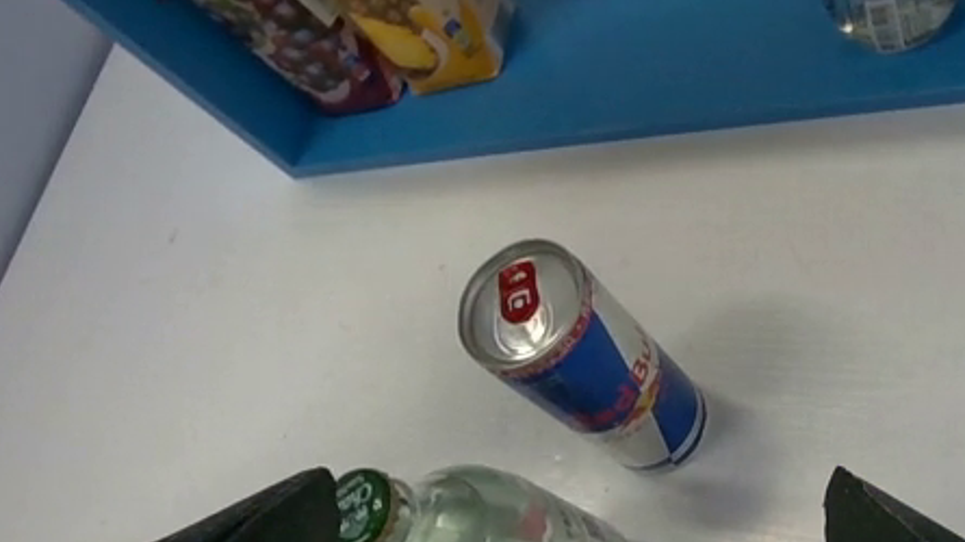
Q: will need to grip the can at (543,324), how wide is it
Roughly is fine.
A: I'd put it at 0.05 m.
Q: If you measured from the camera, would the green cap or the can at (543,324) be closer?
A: The green cap is closer.
